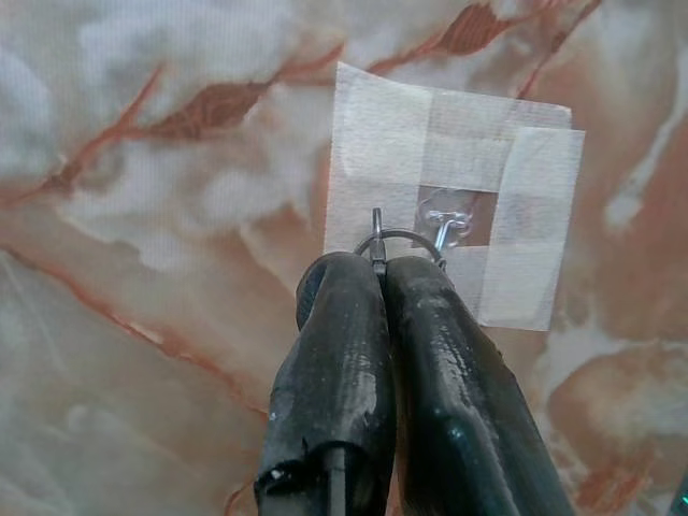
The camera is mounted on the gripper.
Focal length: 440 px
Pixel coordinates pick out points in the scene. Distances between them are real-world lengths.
Point (521, 245) lies at a distance from point (203, 246) of about 126 millimetres.
The direct distance between point (629, 241) and point (264, 314) works out to 160 millimetres.
Seen from the camera, point (264, 314) lies at a depth of 170 millimetres.
Depth-wise, point (588, 248) exceeds point (203, 246) by 25 millimetres.
The straight-line distance between point (588, 248) and point (453, 317) is 146 millimetres.
Measured from the camera, point (629, 241) is 187 millimetres away.
